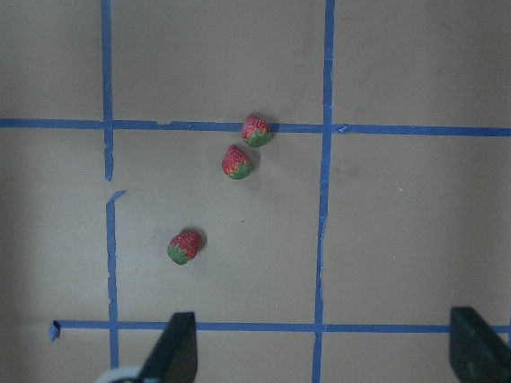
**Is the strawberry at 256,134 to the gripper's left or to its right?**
Left for the strawberry at 256,134.

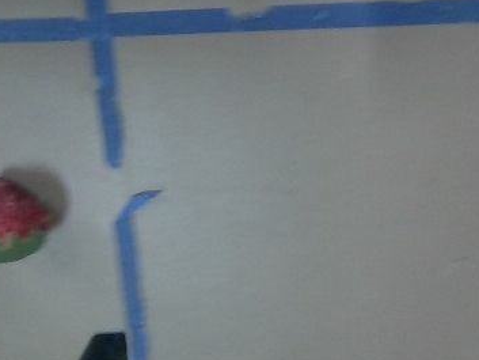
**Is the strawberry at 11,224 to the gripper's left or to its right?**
Left for the strawberry at 11,224.

